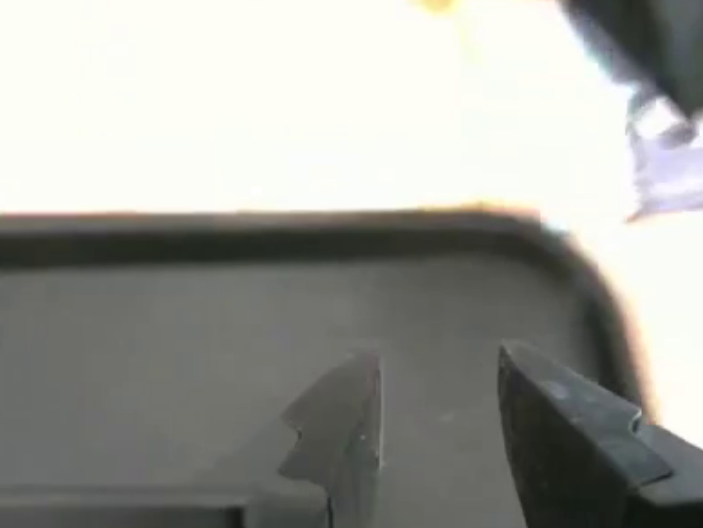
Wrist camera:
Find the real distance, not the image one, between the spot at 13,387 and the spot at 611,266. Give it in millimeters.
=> 288
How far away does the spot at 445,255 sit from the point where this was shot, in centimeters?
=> 29.2
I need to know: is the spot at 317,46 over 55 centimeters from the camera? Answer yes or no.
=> no
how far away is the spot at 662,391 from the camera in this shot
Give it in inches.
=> 11.0
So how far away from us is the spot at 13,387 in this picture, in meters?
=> 0.250
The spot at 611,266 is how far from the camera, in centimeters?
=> 30.4
